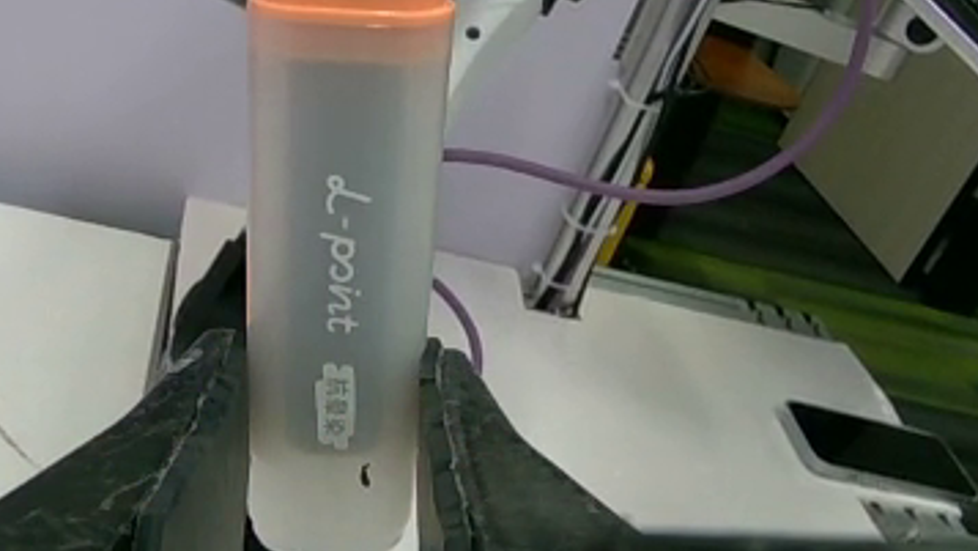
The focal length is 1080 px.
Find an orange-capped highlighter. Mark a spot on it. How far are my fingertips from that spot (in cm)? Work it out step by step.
Where the fingertips would meet: pixel (334, 369), depth ≈ 14.9 cm
Orange-capped highlighter: pixel (352, 6), depth ≈ 11.6 cm
Forward = object depth − fingertip depth = 11.6 − 14.9 = -3.3 cm
Right of the fingertips ≈ 0.3 cm
Down from the fingertips ≈ -4.3 cm
Straight-line distance = √(forward² + right² + down²) = √((-3.3)² + 0.3² + (-4.3)²) = 5.4 cm
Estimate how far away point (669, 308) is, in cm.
92.5
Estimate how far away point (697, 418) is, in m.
0.79
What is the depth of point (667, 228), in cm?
306.9
